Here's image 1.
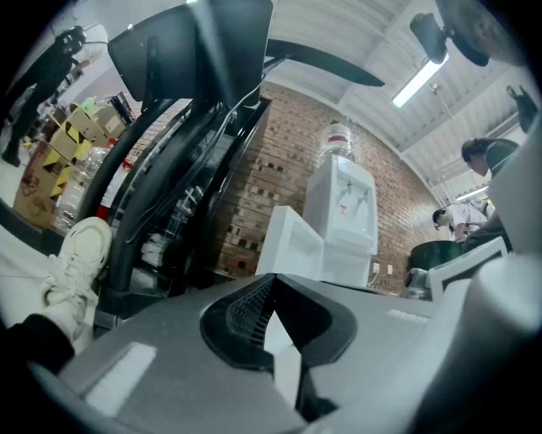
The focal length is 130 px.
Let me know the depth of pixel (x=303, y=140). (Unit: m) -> 1.058 metres
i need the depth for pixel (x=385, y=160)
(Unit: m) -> 1.392 metres
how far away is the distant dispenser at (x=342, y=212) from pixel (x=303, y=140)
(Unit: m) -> 0.875 metres
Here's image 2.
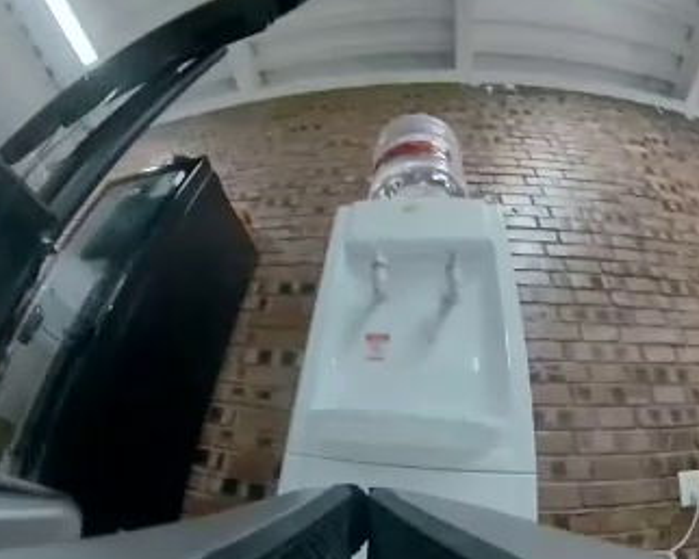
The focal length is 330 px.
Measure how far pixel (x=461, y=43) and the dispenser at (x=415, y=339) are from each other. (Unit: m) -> 2.074 metres
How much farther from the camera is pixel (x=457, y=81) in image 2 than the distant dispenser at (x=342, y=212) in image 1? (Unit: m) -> 1.251 metres
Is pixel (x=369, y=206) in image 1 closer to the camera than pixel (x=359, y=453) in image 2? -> No
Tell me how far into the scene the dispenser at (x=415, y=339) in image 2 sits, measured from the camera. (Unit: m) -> 0.441 metres
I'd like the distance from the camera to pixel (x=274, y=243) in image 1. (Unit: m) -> 0.213 metres
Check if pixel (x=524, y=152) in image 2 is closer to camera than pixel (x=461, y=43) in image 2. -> Yes
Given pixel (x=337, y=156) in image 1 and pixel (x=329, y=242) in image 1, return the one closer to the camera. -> Pixel (x=329, y=242) in image 1
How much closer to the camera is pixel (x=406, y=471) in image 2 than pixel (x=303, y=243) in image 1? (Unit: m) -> 0.047 metres
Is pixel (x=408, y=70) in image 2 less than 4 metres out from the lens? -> Yes
